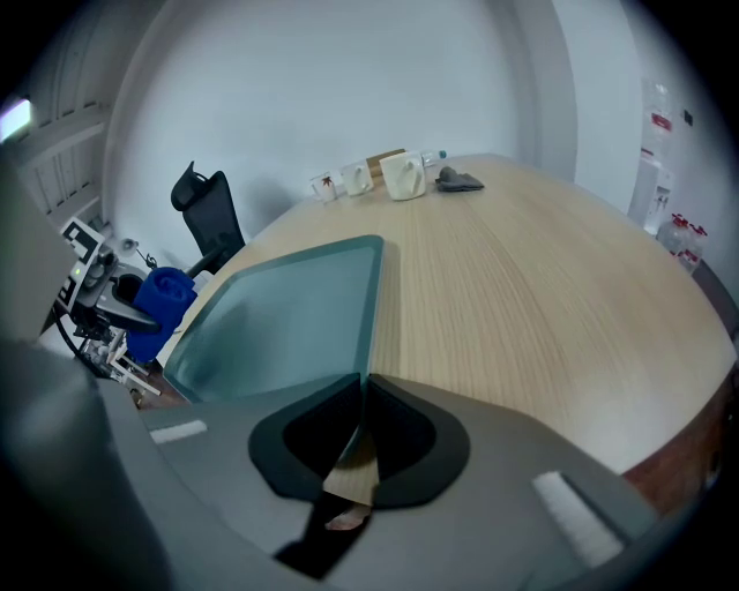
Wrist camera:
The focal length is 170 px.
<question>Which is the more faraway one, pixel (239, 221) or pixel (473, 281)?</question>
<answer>Probably pixel (239, 221).</answer>
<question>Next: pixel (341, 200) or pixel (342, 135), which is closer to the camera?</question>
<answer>Looks like pixel (341, 200).</answer>
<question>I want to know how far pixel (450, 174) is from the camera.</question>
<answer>Around 30.2cm.</answer>
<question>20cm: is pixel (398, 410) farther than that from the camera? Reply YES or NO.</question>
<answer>NO</answer>
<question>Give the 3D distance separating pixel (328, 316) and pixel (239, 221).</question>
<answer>It's about 131.3cm.</answer>
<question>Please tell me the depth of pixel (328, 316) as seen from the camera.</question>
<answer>Maybe 15.6cm.</answer>
